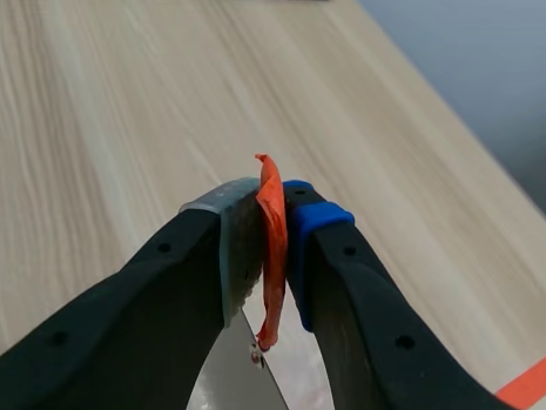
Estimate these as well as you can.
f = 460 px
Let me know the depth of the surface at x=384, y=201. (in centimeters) The depth is 40.3 centimeters.
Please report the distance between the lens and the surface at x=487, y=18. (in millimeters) Around 674 millimeters.
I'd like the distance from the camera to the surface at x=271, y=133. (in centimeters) The depth is 41.7 centimeters.
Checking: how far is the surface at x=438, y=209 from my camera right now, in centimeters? I'd estimate 41.5 centimeters.
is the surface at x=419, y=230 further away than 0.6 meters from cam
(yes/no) no
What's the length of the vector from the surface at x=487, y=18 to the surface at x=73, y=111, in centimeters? I'd say 61.5 centimeters.
